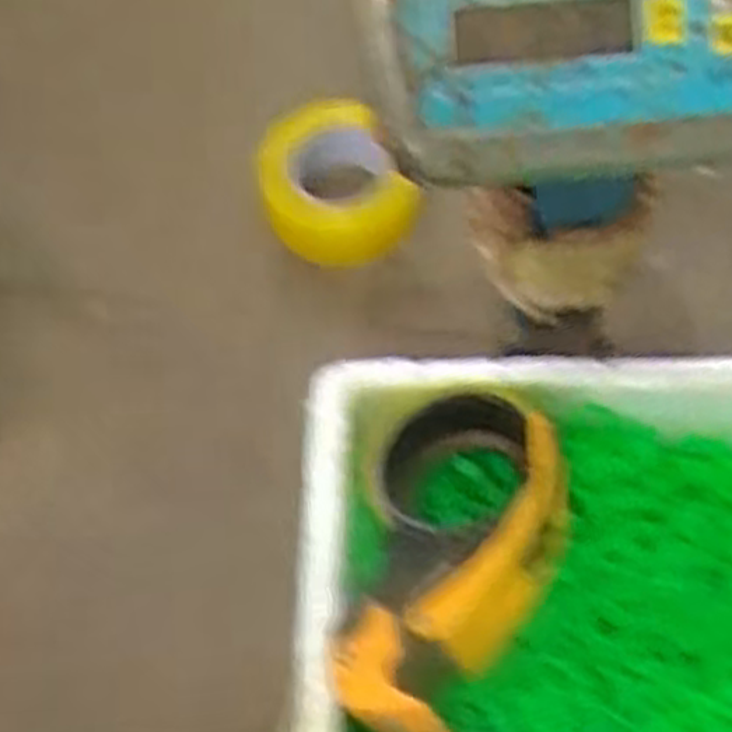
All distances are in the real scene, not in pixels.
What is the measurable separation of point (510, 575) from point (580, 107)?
0.694 feet

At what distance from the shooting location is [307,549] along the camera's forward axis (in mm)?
519

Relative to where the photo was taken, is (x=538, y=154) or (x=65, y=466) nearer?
(x=538, y=154)

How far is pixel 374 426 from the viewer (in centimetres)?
54.6

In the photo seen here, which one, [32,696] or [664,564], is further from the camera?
[32,696]

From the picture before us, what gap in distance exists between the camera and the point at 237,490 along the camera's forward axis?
82.2 cm

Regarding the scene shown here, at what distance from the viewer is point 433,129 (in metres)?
0.46

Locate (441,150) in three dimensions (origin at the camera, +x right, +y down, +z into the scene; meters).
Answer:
(0.033, -0.092, 0.466)

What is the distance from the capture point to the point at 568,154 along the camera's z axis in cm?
47.3

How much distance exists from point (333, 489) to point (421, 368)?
8.0 cm

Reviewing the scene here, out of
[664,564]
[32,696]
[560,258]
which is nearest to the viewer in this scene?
[664,564]

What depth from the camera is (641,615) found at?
543 millimetres

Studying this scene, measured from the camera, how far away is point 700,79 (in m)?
0.46

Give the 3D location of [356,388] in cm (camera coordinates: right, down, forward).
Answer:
(-0.5, 1.2, 55.6)

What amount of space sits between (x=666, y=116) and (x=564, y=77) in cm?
4.9

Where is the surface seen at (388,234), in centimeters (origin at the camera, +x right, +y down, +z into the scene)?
(1.9, -10.7, 89.1)

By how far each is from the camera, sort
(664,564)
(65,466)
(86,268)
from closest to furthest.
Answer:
(664,564)
(65,466)
(86,268)

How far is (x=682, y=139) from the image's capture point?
0.47 m

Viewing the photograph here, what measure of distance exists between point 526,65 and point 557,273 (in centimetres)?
19.6

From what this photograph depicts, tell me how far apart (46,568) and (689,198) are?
1.830 ft

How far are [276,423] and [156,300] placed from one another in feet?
0.54

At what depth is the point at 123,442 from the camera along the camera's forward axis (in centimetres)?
85.9

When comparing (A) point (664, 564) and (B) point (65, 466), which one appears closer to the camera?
(A) point (664, 564)
